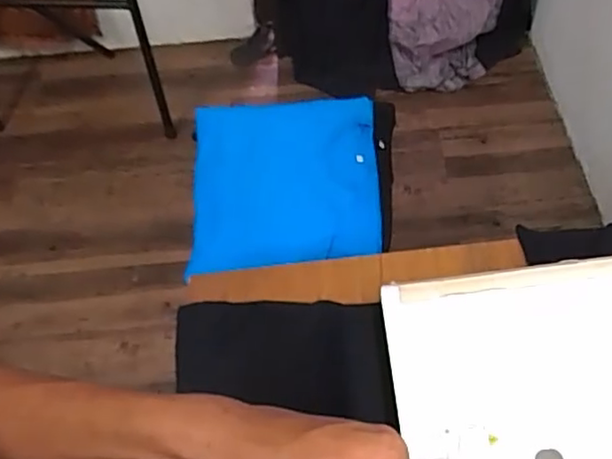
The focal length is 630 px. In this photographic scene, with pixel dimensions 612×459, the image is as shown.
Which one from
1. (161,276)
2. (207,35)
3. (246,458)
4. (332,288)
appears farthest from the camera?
(207,35)

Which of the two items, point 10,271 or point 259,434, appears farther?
point 10,271

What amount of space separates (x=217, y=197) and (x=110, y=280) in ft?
2.305

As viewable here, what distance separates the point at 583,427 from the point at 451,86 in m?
1.636

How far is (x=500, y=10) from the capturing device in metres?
2.062

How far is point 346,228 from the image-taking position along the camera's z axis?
1139mm

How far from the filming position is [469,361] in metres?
0.577

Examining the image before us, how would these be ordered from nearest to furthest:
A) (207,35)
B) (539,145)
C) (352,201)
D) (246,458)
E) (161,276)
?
(246,458) → (352,201) → (161,276) → (539,145) → (207,35)

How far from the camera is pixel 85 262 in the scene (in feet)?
5.912

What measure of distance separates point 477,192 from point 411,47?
0.584 m

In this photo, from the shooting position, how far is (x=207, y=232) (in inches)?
45.57

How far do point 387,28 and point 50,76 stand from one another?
3.719 feet

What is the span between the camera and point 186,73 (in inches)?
85.75

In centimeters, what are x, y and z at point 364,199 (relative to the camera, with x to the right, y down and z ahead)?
(10.7, -5.4, 115.1)

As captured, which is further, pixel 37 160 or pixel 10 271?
pixel 37 160

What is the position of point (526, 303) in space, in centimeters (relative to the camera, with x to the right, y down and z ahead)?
(21.3, 7.2, 59.7)

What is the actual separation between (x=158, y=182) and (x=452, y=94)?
3.152 feet

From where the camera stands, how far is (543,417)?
543mm

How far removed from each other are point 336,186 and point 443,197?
0.772 m

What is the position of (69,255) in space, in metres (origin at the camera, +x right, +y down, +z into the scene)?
(-0.654, 0.073, 1.826)

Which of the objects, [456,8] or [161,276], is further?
[456,8]

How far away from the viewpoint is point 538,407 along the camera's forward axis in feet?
1.801

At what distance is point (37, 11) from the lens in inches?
69.37
